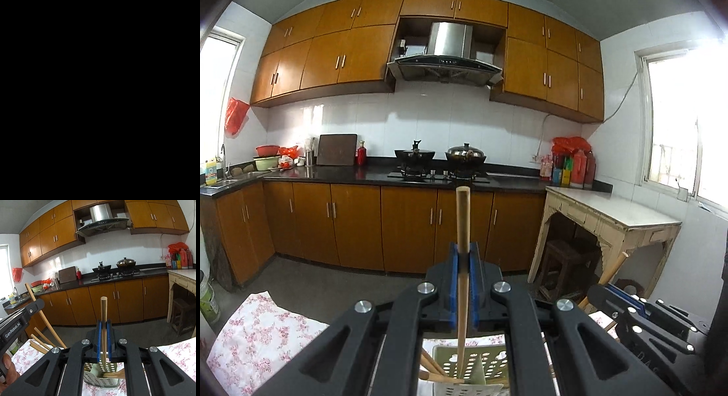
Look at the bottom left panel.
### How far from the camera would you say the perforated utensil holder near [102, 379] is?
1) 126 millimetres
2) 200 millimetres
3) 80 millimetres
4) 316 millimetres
2

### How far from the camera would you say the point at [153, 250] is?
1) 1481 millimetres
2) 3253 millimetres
1

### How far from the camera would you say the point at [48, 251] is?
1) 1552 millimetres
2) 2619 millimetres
1

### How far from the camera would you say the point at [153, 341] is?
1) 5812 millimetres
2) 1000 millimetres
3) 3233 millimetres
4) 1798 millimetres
2

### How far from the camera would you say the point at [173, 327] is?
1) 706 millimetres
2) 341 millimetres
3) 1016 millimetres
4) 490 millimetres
3

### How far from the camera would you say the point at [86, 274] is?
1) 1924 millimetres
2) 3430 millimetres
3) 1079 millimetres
1

